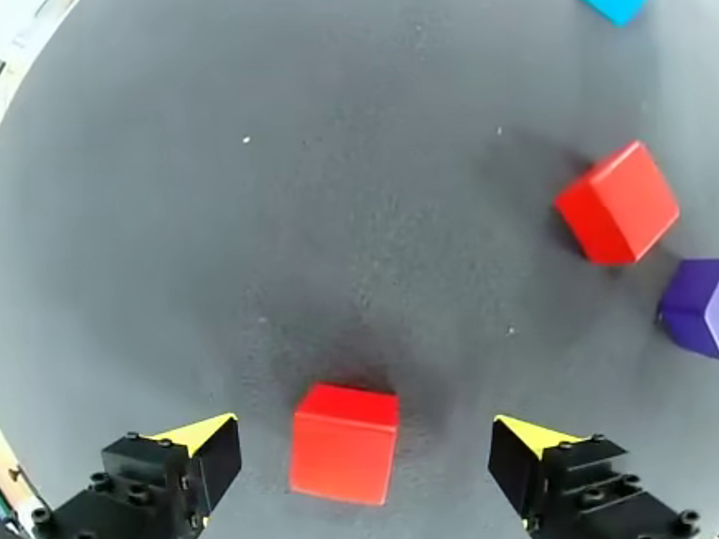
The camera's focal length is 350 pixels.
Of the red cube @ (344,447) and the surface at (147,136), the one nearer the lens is the red cube @ (344,447).
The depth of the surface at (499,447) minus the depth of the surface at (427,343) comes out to -0.025 m.
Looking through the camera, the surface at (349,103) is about 0.121 m away.
